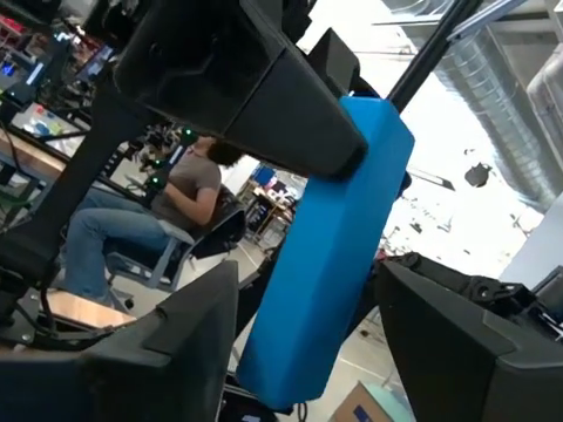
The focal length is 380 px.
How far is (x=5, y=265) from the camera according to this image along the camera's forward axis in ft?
1.67

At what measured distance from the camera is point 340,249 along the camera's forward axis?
0.10 m

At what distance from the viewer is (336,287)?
10.2cm

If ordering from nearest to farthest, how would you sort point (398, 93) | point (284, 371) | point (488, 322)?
point (488, 322) < point (284, 371) < point (398, 93)

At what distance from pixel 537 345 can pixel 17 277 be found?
2.056 ft

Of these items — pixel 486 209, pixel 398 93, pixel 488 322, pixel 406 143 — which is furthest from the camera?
pixel 486 209

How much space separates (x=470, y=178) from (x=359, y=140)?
4.13 m

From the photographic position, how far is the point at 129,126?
0.47 meters

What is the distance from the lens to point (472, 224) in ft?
12.32

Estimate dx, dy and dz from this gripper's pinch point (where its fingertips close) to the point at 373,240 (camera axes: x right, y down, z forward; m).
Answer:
(0.018, -0.011, 0.003)

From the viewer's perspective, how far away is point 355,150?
104 millimetres

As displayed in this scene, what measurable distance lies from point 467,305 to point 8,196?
2800 mm

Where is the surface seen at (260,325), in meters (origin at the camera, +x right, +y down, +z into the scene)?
(-0.005, 0.030, 0.099)

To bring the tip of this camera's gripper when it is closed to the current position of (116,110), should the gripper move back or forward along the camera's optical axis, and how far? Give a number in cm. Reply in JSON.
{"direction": "forward", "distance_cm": 35.7}

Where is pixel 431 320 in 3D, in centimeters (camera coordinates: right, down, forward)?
(3.1, 2.2, 7.7)

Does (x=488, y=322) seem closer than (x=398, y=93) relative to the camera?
Yes

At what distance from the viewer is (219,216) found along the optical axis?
2.10m

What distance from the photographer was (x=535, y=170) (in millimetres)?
3196

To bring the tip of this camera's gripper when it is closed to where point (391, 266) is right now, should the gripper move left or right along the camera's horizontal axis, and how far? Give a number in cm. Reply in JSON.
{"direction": "right", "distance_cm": 2.0}

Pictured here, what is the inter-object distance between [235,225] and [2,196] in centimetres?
142.3

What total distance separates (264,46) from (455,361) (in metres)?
0.11

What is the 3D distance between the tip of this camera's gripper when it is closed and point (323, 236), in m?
0.02

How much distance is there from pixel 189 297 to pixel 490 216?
13.547 feet

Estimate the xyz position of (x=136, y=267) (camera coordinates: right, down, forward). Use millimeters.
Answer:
(-743, 292, 1938)

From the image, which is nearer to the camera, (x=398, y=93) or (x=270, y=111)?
(x=270, y=111)

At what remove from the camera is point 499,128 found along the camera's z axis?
2.97m

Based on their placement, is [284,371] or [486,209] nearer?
[284,371]
